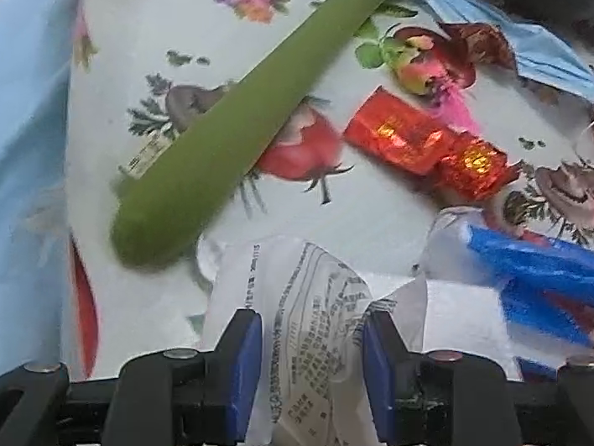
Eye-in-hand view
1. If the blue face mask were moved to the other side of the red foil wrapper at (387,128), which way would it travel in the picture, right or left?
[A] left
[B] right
A
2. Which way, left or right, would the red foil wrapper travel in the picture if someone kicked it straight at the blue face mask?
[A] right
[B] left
A
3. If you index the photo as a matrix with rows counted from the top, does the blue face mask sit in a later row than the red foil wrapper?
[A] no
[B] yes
A
